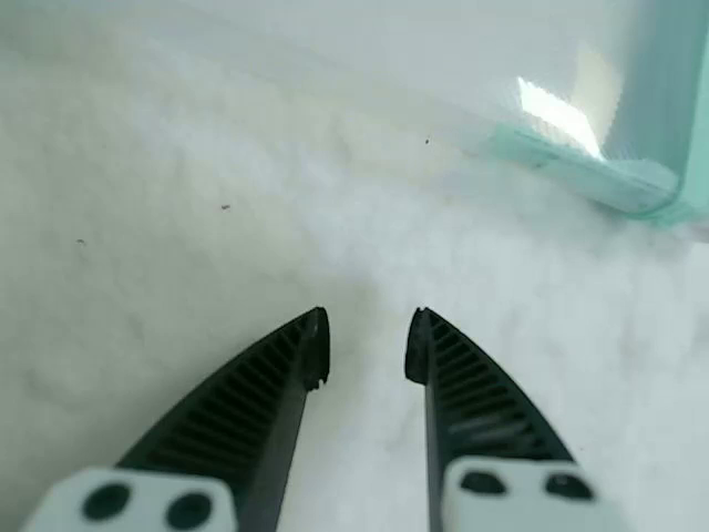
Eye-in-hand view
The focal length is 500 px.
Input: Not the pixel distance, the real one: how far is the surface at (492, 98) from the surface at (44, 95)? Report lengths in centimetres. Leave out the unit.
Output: 13.7
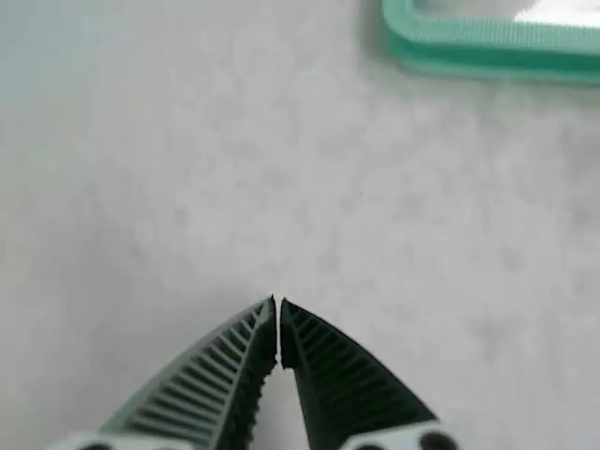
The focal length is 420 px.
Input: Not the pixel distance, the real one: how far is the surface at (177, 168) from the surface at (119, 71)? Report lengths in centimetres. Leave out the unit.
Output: 6.7
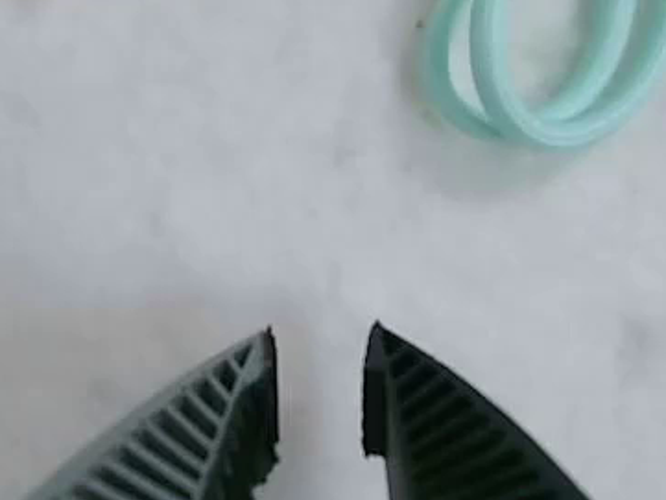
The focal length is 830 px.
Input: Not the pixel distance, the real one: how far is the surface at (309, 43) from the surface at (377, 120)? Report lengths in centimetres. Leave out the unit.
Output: 2.1
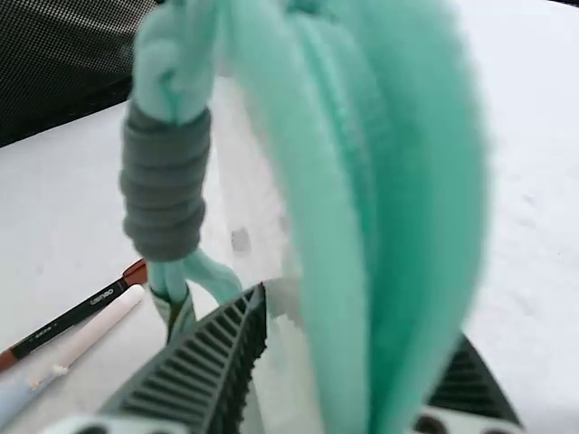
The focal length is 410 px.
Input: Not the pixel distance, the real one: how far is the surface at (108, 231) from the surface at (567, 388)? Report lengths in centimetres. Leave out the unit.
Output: 32.9
